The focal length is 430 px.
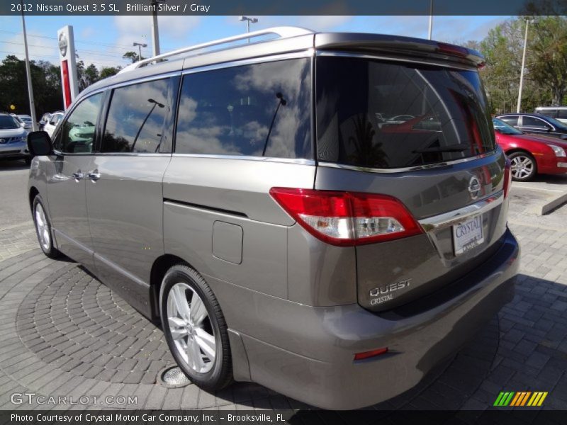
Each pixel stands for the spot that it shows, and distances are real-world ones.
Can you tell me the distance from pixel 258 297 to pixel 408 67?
135 centimetres

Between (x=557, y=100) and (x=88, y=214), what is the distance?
46.6m

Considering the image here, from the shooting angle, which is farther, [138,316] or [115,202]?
[138,316]

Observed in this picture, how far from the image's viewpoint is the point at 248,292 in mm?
2031

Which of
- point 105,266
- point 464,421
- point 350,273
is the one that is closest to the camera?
point 350,273

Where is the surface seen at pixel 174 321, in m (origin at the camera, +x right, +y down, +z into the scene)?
(-0.69, 0.70, 2.71)

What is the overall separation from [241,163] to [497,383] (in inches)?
81.0

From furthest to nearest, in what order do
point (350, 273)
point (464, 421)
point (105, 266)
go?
point (105, 266) → point (464, 421) → point (350, 273)

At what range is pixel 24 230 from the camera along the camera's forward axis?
645 cm

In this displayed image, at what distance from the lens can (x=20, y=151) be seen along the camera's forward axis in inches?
561

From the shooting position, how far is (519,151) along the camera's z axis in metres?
10.2

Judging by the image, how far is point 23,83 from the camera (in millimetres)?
66875

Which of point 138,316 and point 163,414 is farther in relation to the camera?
point 138,316

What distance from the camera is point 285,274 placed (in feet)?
6.10

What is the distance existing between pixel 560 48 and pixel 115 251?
43.6 m

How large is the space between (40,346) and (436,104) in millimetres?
3192

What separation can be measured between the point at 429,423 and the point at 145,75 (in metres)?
2.84

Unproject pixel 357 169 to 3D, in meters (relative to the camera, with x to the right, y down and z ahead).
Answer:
(0.32, -0.18, 1.84)

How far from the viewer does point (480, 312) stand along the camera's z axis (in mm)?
2342

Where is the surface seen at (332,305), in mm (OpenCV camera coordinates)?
(206, 395, 1806)

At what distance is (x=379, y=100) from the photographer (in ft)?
6.41

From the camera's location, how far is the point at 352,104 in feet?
6.18
